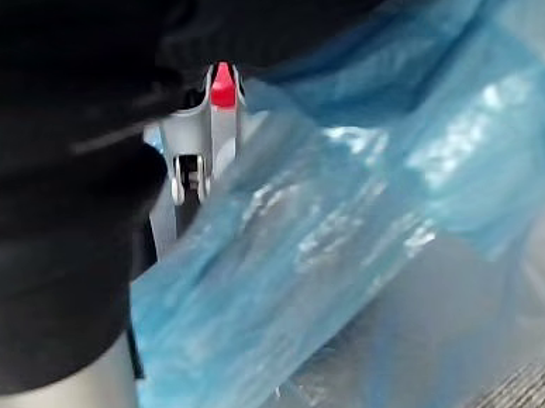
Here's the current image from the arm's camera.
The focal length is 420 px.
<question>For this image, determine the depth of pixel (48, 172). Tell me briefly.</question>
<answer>Maybe 0.049 m.</answer>
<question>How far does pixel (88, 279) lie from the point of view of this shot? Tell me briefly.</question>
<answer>Estimated at 0.056 m.</answer>
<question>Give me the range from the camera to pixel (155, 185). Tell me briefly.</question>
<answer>About 0.062 m from the camera.</answer>
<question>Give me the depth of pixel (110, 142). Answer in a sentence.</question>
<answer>It's roughly 0.054 m from the lens.</answer>
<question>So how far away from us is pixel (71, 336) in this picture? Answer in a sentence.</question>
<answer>I'd estimate 0.058 m.</answer>
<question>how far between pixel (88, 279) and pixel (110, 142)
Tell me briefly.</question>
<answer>Roughly 0.019 m in a straight line.</answer>
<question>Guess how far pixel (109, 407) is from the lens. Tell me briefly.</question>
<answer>Roughly 0.068 m from the viewpoint.</answer>
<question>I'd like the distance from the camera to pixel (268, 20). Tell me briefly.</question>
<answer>0.066 m or so.</answer>
